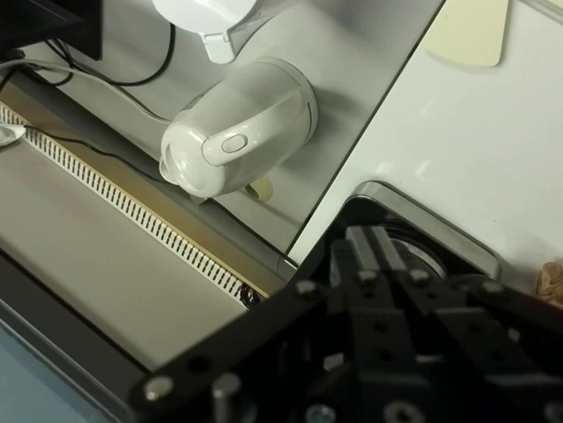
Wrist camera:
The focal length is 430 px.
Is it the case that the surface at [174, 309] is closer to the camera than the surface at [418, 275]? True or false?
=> false
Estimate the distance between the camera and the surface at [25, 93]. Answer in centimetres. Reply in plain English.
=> The distance between the lens and the surface at [25, 93] is 95.8 cm.
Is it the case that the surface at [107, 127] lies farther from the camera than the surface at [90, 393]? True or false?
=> true
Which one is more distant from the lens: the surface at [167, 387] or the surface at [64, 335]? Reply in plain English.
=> Between the surface at [64, 335] and the surface at [167, 387], the one that lies farther from the camera is the surface at [64, 335].
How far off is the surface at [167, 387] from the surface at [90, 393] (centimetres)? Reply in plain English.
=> The distance from the surface at [90, 393] to the surface at [167, 387] is 65.6 cm.
